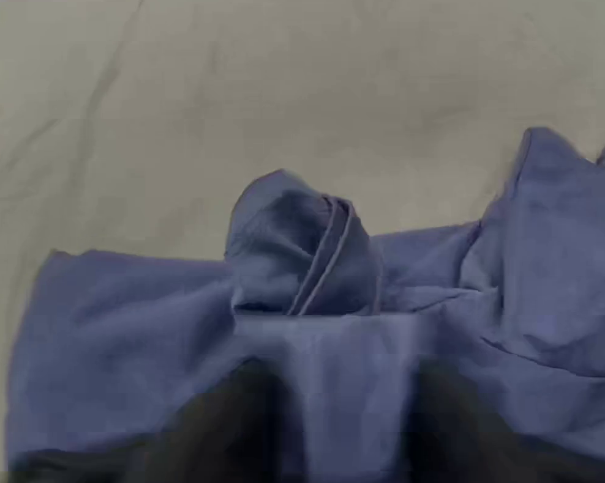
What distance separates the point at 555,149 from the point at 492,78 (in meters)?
0.091

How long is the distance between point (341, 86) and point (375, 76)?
29 mm

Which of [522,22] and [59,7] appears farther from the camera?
[59,7]

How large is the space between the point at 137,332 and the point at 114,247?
0.055 m

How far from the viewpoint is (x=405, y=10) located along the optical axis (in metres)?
0.279

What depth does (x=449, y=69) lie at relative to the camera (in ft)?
0.759

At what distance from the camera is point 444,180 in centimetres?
18.5

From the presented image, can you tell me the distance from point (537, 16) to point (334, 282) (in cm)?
37.8

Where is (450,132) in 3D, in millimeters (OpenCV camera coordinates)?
(95, -69, 202)

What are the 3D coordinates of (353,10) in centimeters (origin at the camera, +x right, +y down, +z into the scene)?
(4.5, -22.4, 28.5)

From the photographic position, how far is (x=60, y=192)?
21.1 centimetres

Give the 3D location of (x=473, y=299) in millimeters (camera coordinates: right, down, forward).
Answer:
(81, 30, 153)

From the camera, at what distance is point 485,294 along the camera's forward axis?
152 millimetres

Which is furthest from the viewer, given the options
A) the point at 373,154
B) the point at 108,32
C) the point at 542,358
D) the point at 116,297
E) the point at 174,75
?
the point at 108,32

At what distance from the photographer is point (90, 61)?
29.4 centimetres

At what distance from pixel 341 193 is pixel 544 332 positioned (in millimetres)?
129

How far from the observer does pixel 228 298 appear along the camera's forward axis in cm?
16.5

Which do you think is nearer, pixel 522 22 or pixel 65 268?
pixel 65 268

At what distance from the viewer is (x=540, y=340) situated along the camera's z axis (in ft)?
0.455

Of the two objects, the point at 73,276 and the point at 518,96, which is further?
the point at 518,96

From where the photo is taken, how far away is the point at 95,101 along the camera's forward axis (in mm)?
255

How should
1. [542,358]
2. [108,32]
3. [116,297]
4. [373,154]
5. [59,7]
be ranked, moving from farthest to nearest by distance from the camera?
[59,7] → [108,32] → [373,154] → [116,297] → [542,358]

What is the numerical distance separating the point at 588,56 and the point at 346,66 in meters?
0.260
